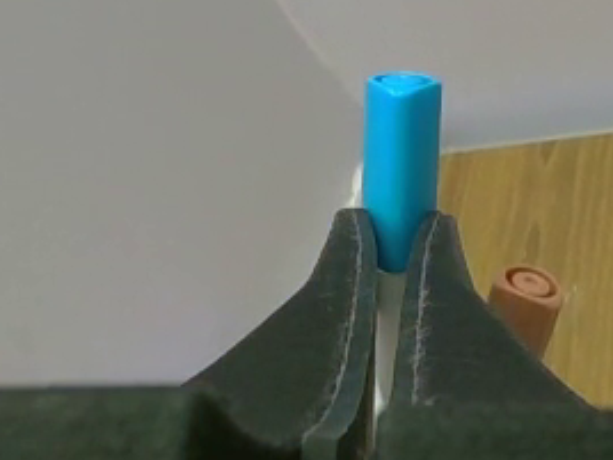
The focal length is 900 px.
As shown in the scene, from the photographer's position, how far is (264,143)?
62.3 cm

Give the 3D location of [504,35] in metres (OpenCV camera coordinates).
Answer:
(0.136, -0.133, 0.597)

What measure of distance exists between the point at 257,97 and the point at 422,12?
0.419ft

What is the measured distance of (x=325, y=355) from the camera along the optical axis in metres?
0.09

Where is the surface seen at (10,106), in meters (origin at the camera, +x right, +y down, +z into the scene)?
(-0.149, -0.064, 0.480)

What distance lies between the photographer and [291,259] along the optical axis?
640 mm

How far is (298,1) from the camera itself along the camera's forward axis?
63.9 cm

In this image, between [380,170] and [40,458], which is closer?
[40,458]

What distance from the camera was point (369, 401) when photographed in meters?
0.08

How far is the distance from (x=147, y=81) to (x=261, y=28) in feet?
0.38

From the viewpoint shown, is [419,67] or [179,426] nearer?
[179,426]

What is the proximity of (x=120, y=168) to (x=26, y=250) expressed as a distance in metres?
0.07

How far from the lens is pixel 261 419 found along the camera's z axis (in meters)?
0.07

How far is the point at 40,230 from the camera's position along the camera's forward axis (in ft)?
1.61

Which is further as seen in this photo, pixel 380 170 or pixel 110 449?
pixel 380 170

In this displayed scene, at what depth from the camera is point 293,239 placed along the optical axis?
0.64 meters

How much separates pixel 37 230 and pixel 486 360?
1.419ft

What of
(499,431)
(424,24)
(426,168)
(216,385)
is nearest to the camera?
(499,431)

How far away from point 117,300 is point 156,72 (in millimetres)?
138

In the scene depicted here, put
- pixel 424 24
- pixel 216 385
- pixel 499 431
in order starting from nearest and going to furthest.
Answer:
pixel 499 431, pixel 216 385, pixel 424 24

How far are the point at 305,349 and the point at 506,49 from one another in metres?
0.55

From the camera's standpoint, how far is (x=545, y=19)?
1.878 ft

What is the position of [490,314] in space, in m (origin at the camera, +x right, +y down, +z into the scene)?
(0.021, 0.009, 0.100)
